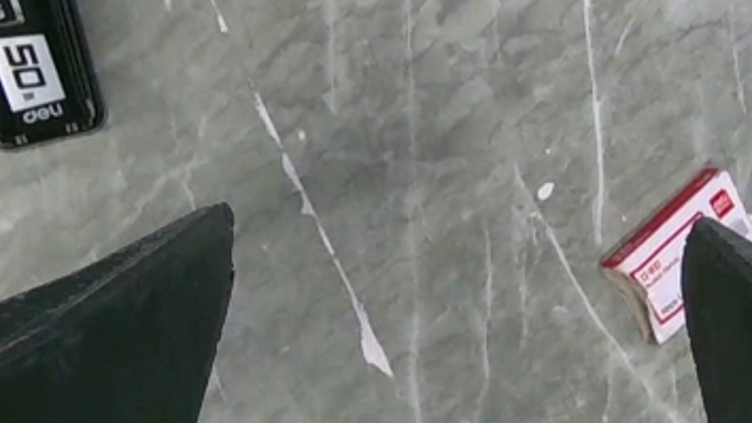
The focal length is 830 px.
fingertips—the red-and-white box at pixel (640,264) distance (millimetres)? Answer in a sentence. The separation between the fingertips and the red-and-white box at pixel (640,264) measures 194 millimetres.
